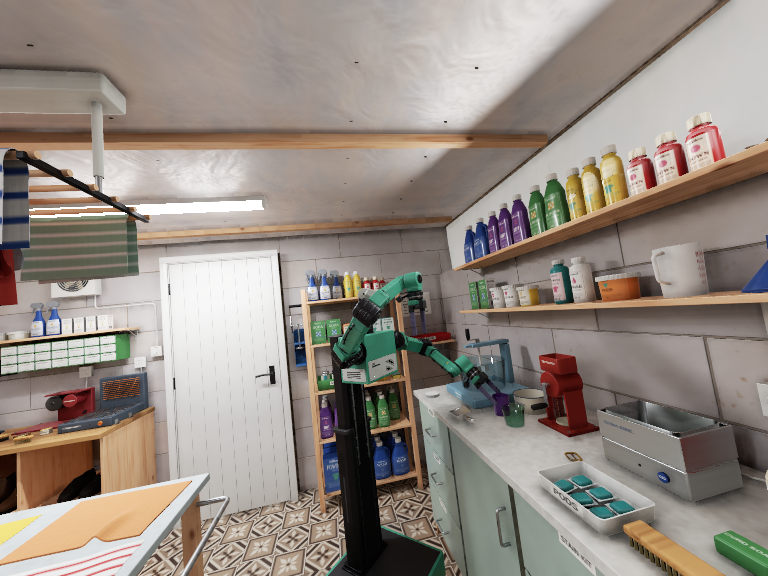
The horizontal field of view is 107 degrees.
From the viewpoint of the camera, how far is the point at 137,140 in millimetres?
1066

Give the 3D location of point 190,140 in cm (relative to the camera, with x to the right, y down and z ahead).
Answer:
(-75.3, -57.4, 110.0)

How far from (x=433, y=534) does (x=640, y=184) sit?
211.7 cm

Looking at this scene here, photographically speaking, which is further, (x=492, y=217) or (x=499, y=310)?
(x=492, y=217)

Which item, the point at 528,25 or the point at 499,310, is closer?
the point at 528,25

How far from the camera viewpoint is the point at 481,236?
1732mm

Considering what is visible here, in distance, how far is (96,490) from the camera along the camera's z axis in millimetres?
1801

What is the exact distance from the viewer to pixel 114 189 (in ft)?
4.779

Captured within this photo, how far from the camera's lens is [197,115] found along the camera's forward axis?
102.5cm

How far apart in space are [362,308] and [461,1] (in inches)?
36.29

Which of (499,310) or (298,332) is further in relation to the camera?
(298,332)

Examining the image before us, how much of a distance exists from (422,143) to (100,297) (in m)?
2.732

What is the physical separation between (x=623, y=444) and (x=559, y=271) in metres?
0.639

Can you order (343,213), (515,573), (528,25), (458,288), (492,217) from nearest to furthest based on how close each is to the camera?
(528,25)
(515,573)
(492,217)
(343,213)
(458,288)

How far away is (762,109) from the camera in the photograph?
78.2 centimetres

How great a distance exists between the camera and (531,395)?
1.386 metres

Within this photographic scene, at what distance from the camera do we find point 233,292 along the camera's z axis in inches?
92.38

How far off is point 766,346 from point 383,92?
132.8 cm

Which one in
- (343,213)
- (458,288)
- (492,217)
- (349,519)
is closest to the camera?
(349,519)

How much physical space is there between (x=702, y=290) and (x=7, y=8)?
5.970 feet

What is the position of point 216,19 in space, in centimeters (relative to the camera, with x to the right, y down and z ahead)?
(-42.6, -68.4, 72.0)

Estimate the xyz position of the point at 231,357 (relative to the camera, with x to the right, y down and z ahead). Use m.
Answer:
(-1.236, 0.563, 2.293)

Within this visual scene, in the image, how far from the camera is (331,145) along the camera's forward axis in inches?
48.18
